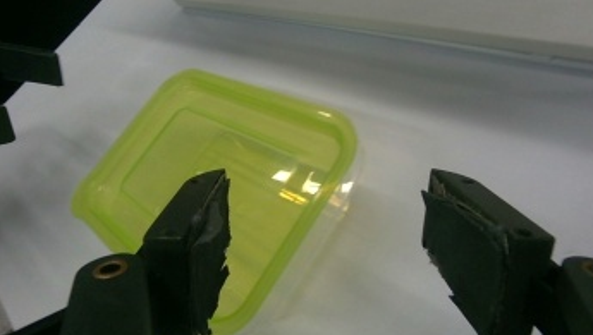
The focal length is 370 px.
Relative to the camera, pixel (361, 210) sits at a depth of 199 mm.
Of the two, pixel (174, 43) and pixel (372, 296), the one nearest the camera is pixel (372, 296).
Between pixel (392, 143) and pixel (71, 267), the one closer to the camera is pixel (392, 143).
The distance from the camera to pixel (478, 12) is 213 mm.
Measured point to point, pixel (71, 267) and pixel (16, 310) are 52 mm apart.
